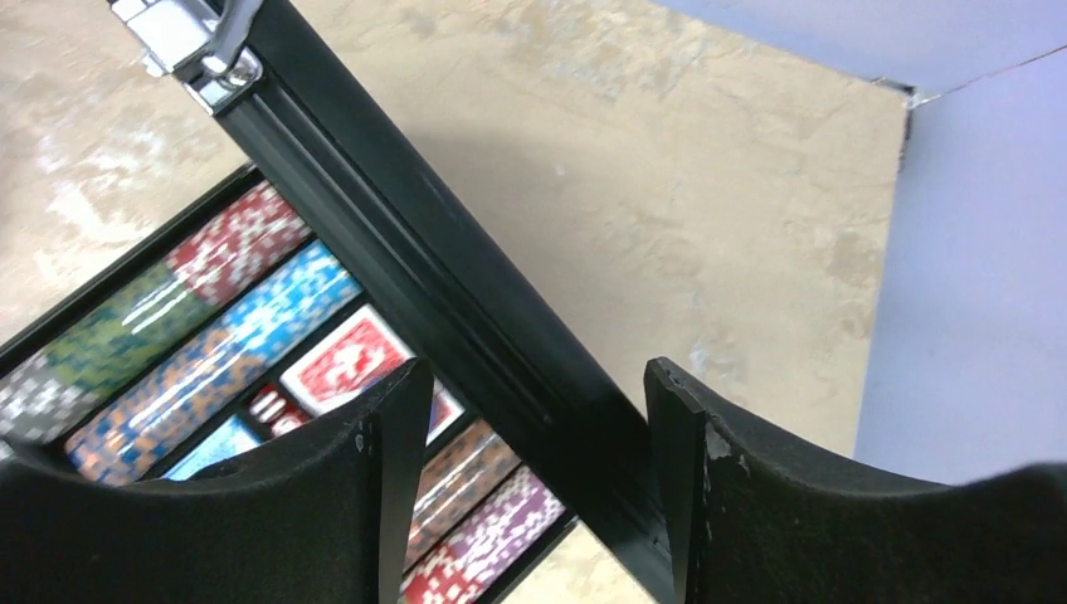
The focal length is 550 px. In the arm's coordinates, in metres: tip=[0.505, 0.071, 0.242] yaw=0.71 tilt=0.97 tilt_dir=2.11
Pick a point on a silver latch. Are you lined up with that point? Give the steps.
Silver latch: pixel (189, 38)
Where the gripper would land if lowered vertically: (537, 366)
Gap right in the picture ≈ -0.078 m
Gap up in the picture ≈ 0.067 m
Picture right, in the arm's axes = (cos(yaw), sin(yaw)) = (cos(0.71), sin(0.71)) = (0.758, 0.652)
Picture up, in the arm's axes = (-sin(yaw), cos(yaw)) = (-0.652, 0.758)
Move = gap right × picture right + gap up × picture up = -0.078 × (0.758, 0.652) + 0.067 × (-0.652, 0.758) = (-0.103, 0.000) m
New position = tip + move = (0.505, 0.071) + (-0.103, 0.000) = (0.402, 0.071) m
Length of the move = √((-0.103)² + 0.000²) = 0.103 m
Lined up (within 0.02 m)? 0.103 ≥ 0.02, so no
